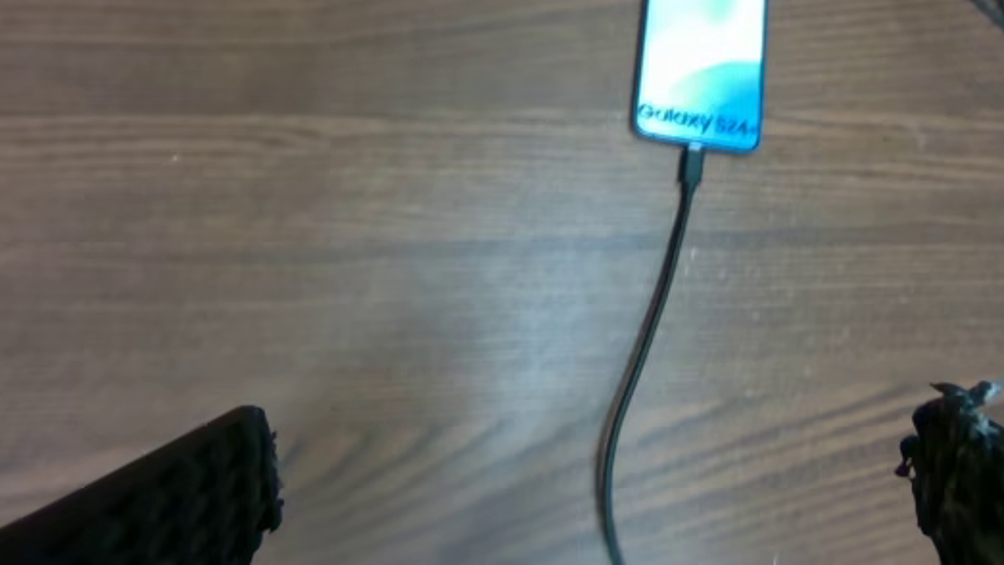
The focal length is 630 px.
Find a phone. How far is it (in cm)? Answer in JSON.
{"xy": [705, 4], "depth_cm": 37.5}
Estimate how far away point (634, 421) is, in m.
0.32
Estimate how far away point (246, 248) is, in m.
0.31
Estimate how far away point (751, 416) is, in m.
0.33
